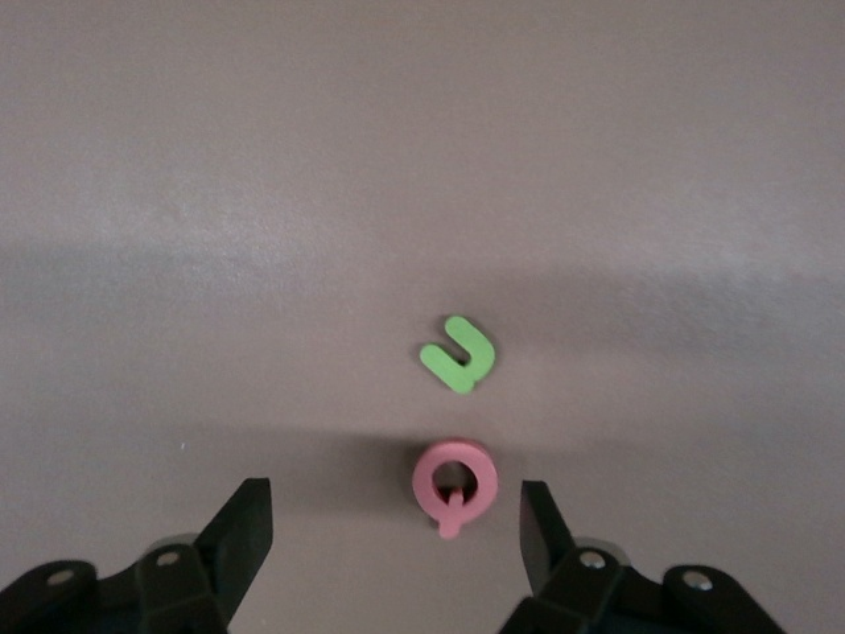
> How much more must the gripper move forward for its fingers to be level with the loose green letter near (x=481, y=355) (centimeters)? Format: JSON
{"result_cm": 3.3}
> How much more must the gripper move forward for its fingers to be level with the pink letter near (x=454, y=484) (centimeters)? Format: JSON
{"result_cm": 4.1}
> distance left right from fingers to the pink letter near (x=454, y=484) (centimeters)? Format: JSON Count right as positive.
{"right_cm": 2.2}
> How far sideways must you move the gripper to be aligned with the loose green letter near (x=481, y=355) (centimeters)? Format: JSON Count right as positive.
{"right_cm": 3.1}
